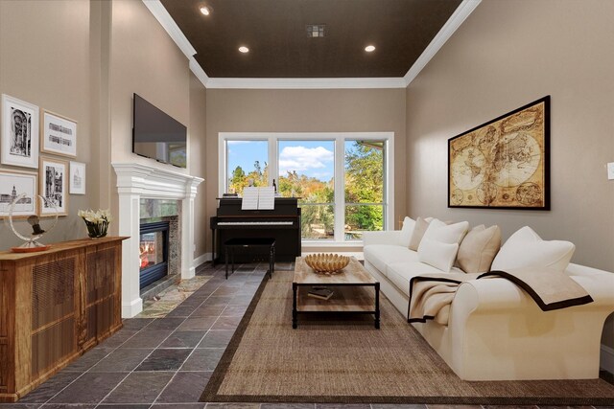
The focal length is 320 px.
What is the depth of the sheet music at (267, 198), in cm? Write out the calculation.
Opposite edges: (266, 186), (266, 210)
True span ≈ 38.0 cm
Apparent span = 210 - 186 = 24 px
Depth = focal length × true span / apparent span = 320 × 38.0 / 24 = 506.7 cm
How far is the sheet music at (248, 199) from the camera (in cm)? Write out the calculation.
Opposite edges: (249, 186), (249, 210)
True span ≈ 38.0 cm
Apparent span = 210 - 186 = 24 px
Depth = focal length × true span / apparent span = 320 × 38.0 / 24 = 506.7 cm
